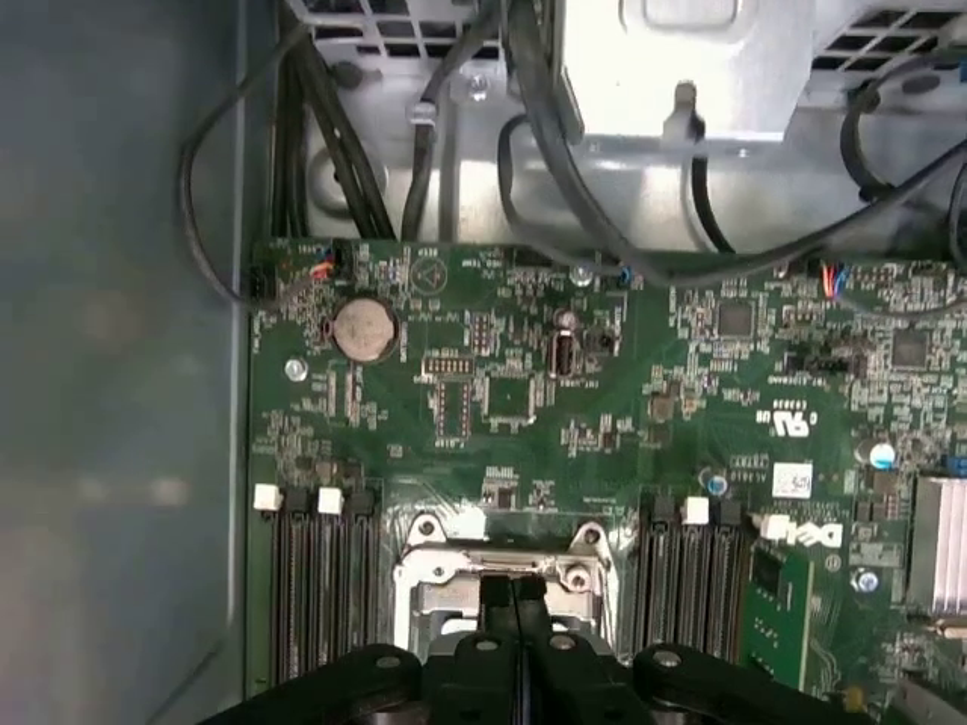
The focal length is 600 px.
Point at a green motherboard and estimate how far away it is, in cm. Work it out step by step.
Position in the image: (494, 384)
Edges: (250, 465), (914, 487)
Apparent size = √((914 − 250)² + (487 − 465)²) = 664 px
Real size ≈ 22.5 cm
Depth = focal length × real size ÷ apparent size = 600 × 22.5 ÷ 664 = 20.3 cm
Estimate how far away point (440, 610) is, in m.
0.199
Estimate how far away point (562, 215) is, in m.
0.210
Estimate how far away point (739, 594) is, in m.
0.196
